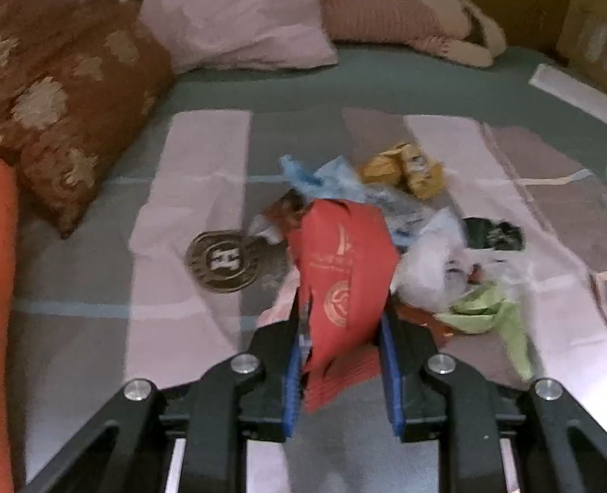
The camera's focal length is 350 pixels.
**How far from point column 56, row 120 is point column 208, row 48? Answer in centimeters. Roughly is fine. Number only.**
44

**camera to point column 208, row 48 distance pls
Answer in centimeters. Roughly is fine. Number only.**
66

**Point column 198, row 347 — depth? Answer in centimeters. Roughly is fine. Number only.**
29

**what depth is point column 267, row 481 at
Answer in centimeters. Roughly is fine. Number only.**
22

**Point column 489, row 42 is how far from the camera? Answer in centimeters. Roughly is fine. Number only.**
89

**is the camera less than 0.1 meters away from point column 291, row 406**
yes

